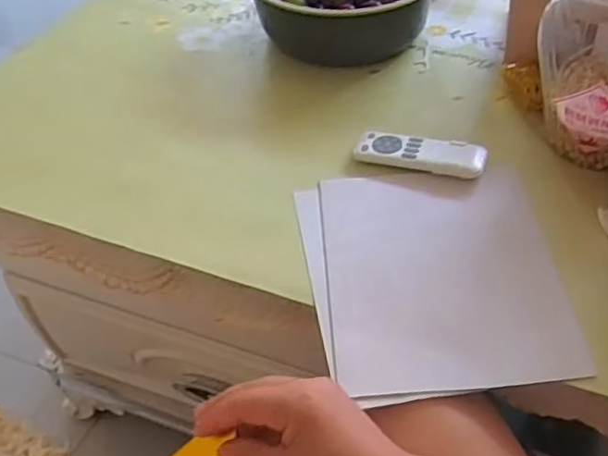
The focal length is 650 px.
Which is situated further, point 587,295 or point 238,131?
point 238,131

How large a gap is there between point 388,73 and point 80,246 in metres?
0.379

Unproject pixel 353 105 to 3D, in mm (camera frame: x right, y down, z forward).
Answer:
(55, -131, 721)

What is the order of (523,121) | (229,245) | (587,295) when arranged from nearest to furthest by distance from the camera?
(587,295)
(229,245)
(523,121)

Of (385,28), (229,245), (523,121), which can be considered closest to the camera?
(229,245)

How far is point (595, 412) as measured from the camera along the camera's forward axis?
17.96 inches

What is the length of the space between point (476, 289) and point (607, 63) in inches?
11.42

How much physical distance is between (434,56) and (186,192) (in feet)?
1.121

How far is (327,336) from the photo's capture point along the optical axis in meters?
0.498

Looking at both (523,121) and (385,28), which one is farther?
(385,28)

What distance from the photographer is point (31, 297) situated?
0.845 meters

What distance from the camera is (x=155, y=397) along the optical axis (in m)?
0.858

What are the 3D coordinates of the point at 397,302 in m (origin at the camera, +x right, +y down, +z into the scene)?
(0.075, 0.060, 0.514)

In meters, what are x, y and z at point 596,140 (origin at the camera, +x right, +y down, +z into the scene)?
(0.268, -0.082, 0.576)

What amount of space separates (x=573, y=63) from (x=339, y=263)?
12.80 inches

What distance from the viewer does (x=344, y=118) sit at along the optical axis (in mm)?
705

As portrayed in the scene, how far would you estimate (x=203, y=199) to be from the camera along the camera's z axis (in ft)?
2.072

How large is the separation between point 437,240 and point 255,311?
0.169 meters

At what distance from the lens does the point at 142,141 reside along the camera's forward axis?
27.56 inches

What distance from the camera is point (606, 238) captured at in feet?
1.791

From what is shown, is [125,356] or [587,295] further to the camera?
[125,356]

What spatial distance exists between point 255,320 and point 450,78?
1.207 ft

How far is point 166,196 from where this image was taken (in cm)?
63.7
